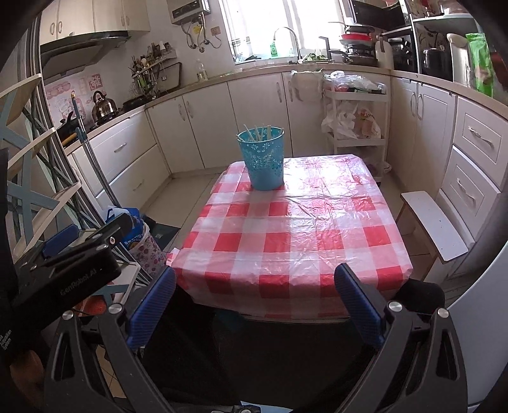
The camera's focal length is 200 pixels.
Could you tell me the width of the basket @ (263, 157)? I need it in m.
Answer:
0.108 m
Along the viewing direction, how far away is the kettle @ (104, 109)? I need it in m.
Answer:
1.083 m
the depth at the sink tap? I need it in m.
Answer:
1.171 m
